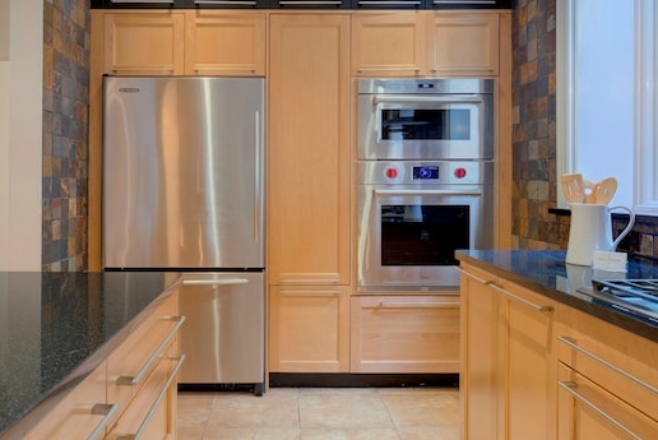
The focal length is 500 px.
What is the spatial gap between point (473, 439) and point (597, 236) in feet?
3.04

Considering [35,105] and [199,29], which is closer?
[35,105]

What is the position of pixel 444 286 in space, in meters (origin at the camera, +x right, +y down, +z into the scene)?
(0.70, 0.40, 3.06)

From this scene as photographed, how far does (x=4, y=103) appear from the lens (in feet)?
10.3

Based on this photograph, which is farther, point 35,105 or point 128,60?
point 128,60

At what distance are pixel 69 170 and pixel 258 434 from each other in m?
1.71

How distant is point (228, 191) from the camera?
9.44 feet

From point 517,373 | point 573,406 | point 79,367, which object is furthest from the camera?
point 517,373

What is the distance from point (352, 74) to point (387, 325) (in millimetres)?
1524

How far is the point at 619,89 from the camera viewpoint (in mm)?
2305

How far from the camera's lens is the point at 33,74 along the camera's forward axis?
7.58 feet

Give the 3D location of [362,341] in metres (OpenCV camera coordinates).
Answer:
(0.20, 0.73, 3.04)

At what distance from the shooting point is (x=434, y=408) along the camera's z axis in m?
2.82

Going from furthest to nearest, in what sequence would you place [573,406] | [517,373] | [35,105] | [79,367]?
[35,105]
[517,373]
[573,406]
[79,367]

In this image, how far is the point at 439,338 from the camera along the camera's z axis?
3.06 metres

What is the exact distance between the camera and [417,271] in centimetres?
305

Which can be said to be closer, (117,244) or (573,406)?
(573,406)

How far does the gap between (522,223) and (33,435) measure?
270 cm

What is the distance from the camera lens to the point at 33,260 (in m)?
2.36

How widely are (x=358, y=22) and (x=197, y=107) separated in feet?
3.58

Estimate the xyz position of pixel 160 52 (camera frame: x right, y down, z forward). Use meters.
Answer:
(-1.01, -1.00, 2.91)

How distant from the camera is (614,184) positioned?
5.90ft

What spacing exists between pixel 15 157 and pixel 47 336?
170cm
